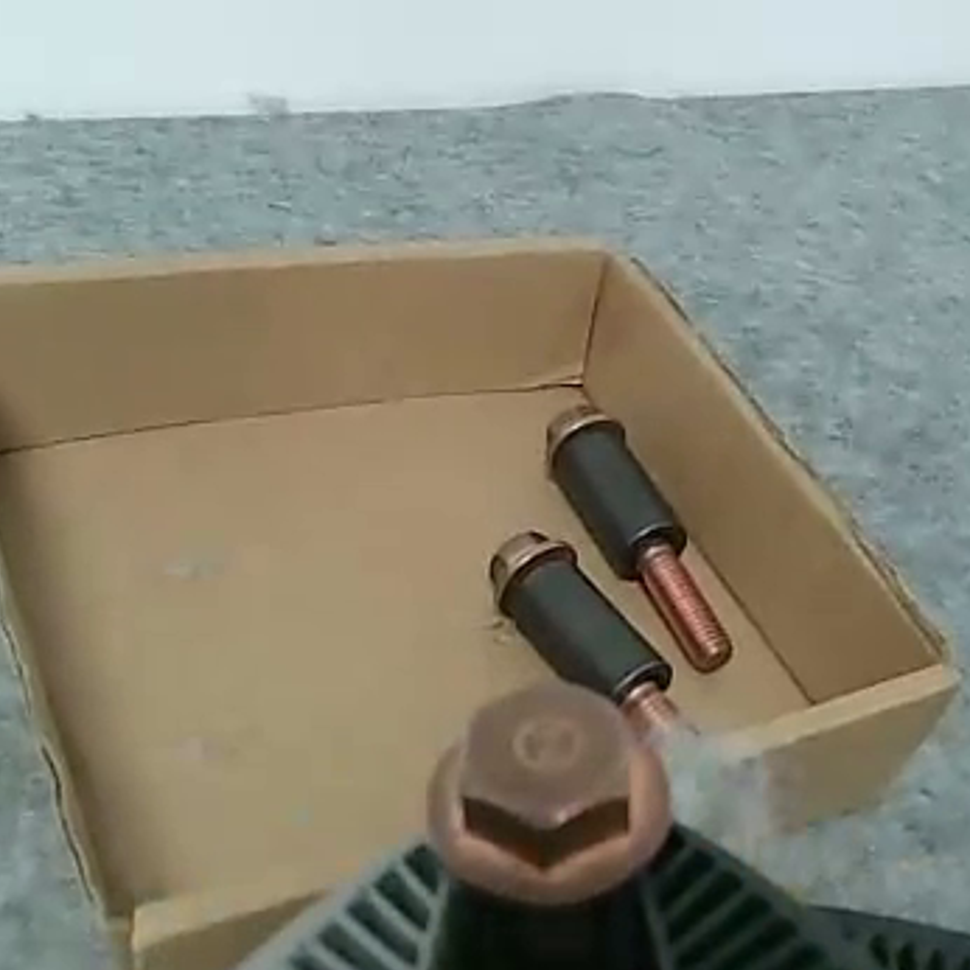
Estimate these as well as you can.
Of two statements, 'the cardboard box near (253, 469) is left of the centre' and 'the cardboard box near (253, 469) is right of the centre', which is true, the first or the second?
the first
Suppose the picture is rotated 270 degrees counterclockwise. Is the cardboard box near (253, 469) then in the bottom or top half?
top
